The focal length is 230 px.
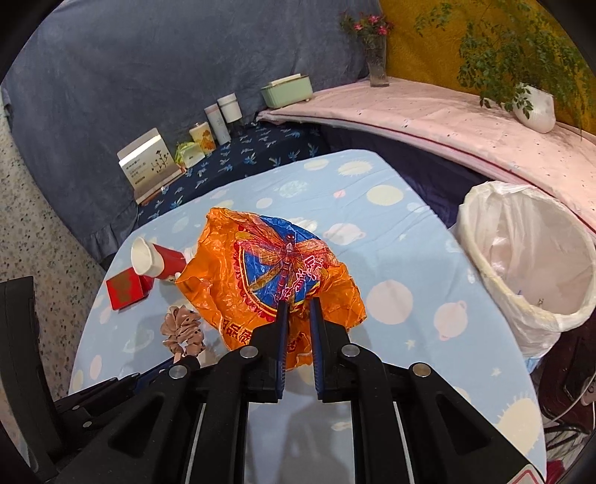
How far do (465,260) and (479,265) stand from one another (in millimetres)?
22

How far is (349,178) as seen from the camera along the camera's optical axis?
370 mm

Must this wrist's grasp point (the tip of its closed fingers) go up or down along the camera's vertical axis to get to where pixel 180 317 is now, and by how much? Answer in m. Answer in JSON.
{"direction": "down", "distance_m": 0.020}

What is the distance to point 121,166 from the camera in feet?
2.226

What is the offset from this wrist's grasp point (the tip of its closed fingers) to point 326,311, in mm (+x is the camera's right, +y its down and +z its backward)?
(15, 0, -5)

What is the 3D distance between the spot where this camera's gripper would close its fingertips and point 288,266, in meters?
0.029

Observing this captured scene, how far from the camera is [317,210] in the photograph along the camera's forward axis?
0.333 meters

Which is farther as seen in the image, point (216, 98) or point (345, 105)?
point (216, 98)

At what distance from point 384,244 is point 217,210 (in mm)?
189

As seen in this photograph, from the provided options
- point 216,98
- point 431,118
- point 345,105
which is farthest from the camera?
point 216,98

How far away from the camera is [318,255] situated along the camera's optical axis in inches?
5.15

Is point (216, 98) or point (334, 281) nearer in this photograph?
point (334, 281)

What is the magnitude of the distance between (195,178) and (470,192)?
745mm

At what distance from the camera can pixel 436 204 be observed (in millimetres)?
610

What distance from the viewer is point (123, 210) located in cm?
76.3

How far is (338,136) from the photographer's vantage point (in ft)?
2.515

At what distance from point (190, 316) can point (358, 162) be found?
15.07 inches

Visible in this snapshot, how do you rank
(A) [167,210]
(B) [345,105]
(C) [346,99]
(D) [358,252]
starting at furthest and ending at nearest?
(C) [346,99] > (B) [345,105] > (A) [167,210] > (D) [358,252]

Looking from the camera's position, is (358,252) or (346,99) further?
(346,99)

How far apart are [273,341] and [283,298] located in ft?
0.153

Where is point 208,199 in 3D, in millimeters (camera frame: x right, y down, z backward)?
(-195, -109, -458)

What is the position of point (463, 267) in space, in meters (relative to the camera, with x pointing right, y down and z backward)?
(0.176, 0.018, -0.202)

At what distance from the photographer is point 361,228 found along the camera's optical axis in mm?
284

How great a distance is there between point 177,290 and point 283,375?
0.919ft

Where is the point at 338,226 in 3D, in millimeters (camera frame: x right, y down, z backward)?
(50, -30, -298)

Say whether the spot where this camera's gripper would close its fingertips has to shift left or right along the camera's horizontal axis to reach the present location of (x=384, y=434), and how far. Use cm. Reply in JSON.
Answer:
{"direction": "right", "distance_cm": 2.0}

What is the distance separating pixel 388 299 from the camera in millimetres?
209
